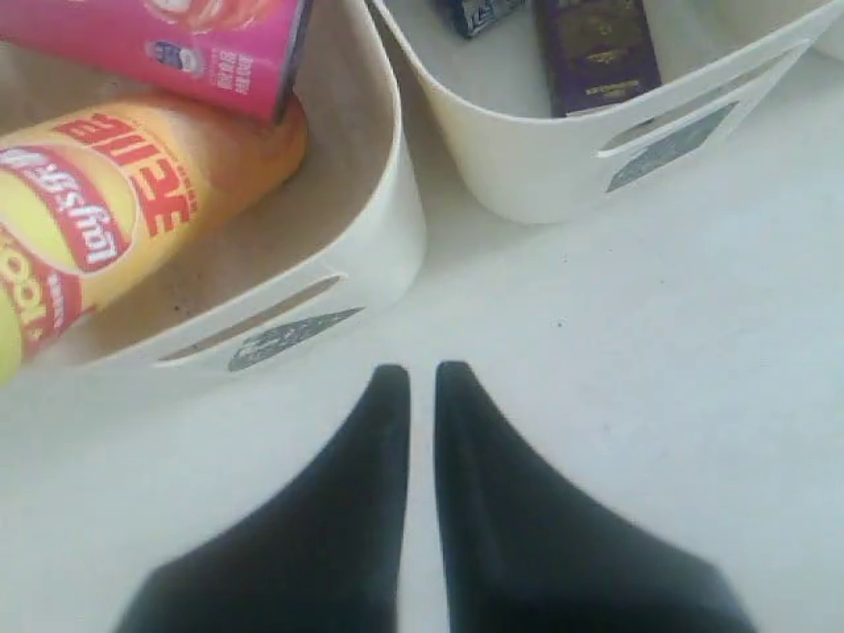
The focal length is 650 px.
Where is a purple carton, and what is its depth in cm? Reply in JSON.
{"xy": [596, 42], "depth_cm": 34.3}
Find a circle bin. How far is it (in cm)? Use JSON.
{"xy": [534, 168], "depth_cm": 25.1}
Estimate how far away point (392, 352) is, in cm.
34.9
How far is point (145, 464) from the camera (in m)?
0.354
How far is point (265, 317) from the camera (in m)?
0.266
